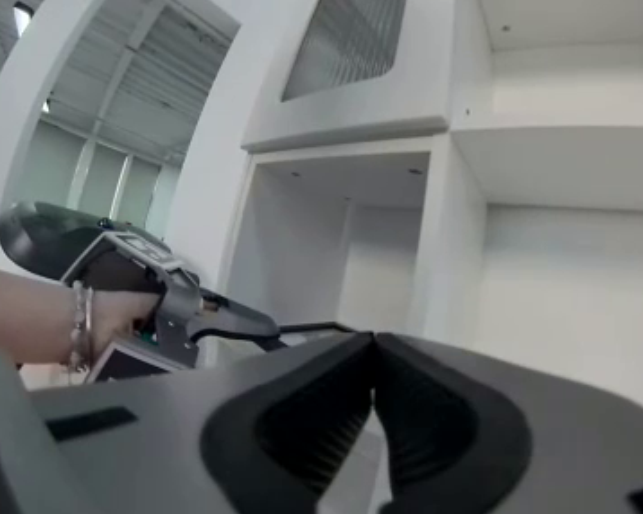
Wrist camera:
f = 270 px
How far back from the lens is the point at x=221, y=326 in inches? 10.2in.
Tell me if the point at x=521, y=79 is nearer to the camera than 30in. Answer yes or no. yes
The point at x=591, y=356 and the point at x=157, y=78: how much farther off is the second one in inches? Depth difference is 85.0in.
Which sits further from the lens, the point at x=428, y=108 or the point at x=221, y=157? The point at x=221, y=157 is farther.
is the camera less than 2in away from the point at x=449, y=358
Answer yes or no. no
